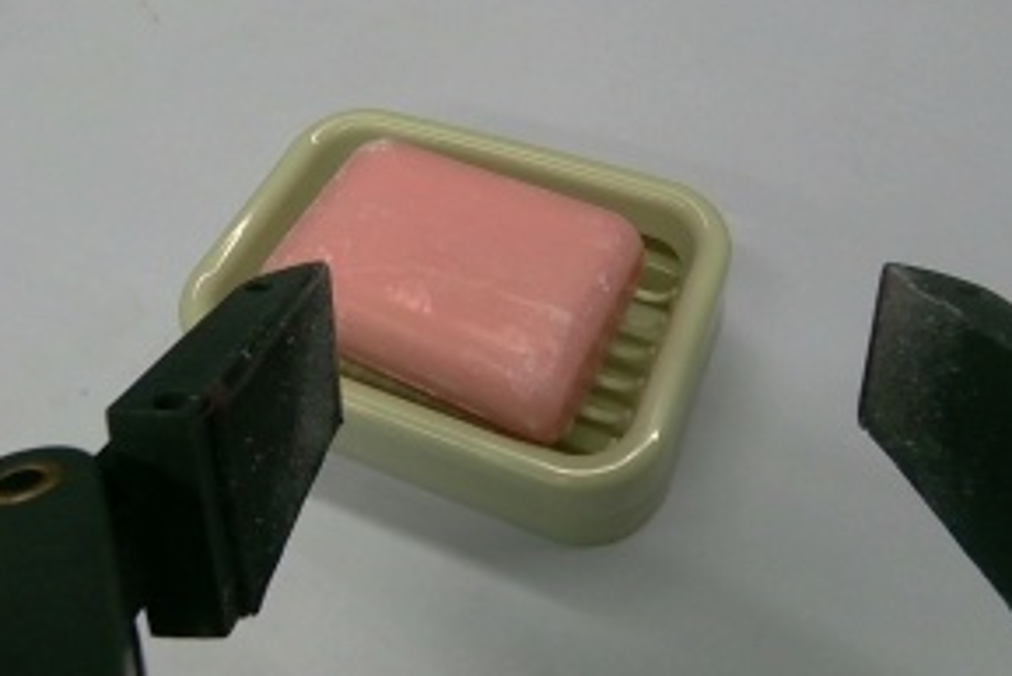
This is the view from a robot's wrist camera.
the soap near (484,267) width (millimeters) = 53
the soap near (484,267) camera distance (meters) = 0.167
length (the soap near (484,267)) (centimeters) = 7.5
